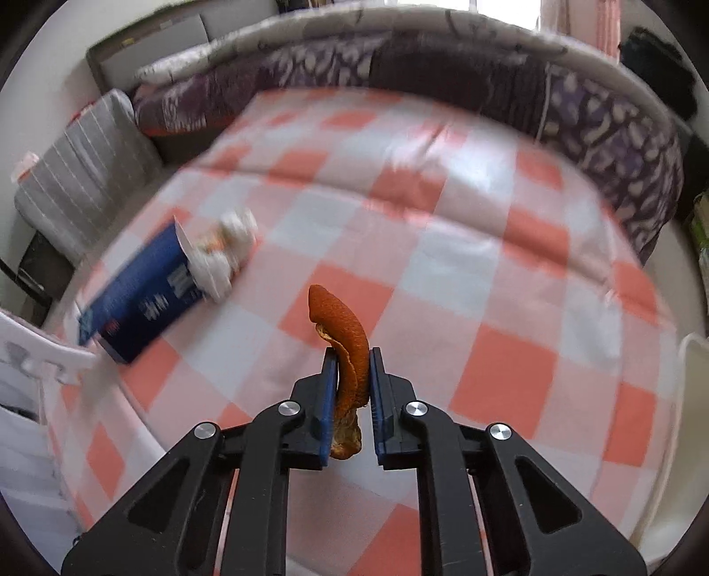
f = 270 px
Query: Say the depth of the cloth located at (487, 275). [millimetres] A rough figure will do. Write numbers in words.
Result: One hundred sixty-eight millimetres
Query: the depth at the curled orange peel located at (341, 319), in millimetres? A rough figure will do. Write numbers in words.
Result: One hundred twenty-four millimetres
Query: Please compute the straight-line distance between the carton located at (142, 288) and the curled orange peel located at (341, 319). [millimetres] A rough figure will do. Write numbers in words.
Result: One hundred sixty millimetres
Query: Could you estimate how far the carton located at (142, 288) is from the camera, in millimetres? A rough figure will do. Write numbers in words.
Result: One hundred sixty-one millimetres
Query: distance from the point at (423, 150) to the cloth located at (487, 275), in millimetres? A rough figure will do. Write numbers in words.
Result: One hundred forty-seven millimetres
